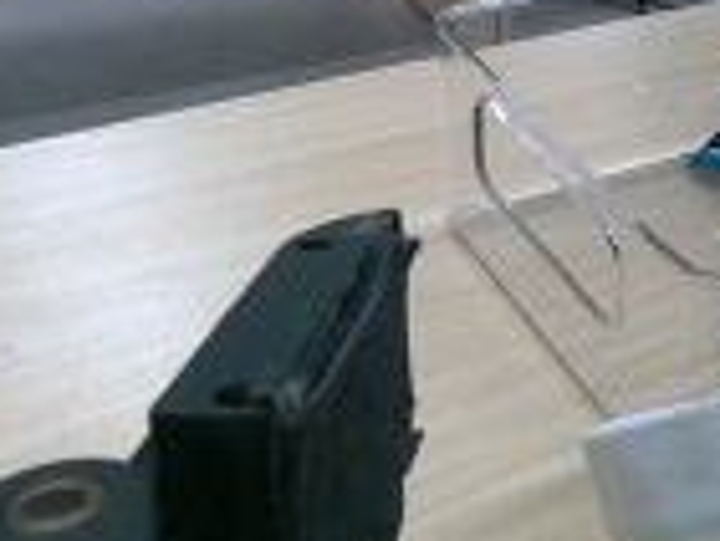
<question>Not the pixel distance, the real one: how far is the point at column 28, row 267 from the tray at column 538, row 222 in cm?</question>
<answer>16.5 cm</answer>
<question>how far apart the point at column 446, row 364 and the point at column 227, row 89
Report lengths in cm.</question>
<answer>156.3 cm</answer>
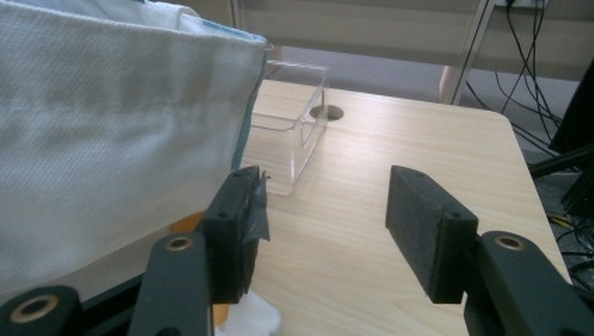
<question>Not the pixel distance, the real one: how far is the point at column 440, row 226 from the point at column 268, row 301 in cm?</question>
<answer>18.8 cm</answer>
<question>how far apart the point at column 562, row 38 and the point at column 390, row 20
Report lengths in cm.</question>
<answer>67.5 cm</answer>
